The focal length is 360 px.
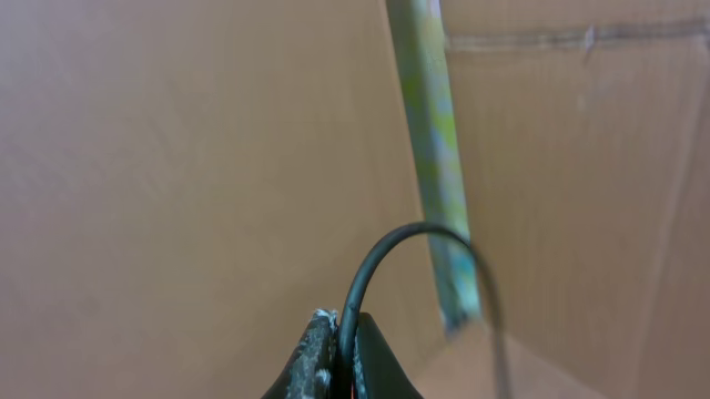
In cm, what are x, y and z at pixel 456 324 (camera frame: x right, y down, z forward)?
(17.3, 21.0, 59.3)

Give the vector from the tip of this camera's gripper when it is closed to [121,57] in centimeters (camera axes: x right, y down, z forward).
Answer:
(-15.3, -12.9, 14.3)

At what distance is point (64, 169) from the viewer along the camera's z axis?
23.6 cm

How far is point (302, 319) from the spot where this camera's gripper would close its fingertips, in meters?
0.319

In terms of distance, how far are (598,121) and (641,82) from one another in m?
0.042

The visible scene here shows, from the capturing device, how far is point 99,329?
27.5 cm

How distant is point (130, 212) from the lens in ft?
0.871

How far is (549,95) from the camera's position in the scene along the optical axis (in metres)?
0.309

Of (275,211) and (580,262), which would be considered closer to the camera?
(275,211)

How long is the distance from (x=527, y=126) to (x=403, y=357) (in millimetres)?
367

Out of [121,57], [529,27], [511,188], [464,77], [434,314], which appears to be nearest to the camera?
[121,57]

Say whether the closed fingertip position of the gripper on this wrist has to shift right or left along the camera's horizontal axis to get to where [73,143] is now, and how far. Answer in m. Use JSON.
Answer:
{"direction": "left", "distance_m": 0.183}

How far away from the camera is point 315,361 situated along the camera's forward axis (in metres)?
0.066

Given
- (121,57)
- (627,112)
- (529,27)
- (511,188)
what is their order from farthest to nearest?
(511,188) → (529,27) → (627,112) → (121,57)

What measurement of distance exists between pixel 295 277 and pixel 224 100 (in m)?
0.188

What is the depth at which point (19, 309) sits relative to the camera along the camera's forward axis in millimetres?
243

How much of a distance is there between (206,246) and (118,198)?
78 mm

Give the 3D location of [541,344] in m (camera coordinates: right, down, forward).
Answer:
(0.268, 0.207, 0.503)

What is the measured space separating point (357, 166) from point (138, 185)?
204 millimetres

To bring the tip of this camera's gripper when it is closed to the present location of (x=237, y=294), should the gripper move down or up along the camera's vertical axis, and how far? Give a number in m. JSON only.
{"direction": "down", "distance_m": 0.056}

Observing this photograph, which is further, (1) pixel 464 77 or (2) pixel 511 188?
(2) pixel 511 188

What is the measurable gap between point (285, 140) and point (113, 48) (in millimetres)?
140

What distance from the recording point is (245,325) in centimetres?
35.2

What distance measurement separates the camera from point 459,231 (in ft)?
1.689

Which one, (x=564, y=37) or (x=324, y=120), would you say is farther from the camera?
(x=324, y=120)

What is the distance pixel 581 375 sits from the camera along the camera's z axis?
46.9 centimetres

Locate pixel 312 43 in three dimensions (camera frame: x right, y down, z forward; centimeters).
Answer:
(-3.5, -13.5, 31.5)
